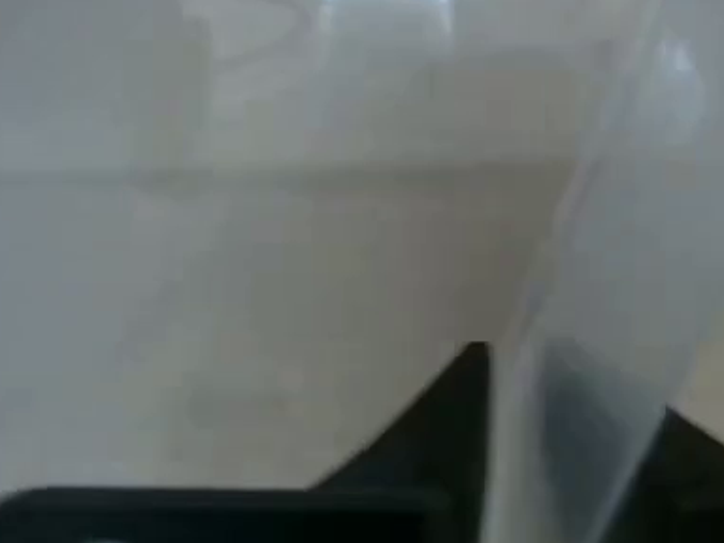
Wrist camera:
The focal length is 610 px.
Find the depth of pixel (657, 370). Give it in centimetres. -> 11.8cm
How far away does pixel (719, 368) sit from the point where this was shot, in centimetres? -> 11.5cm
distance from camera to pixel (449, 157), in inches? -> 4.7in
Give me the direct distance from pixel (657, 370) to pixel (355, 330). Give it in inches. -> 2.5in
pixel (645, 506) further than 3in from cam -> No
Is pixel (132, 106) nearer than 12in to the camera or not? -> Yes
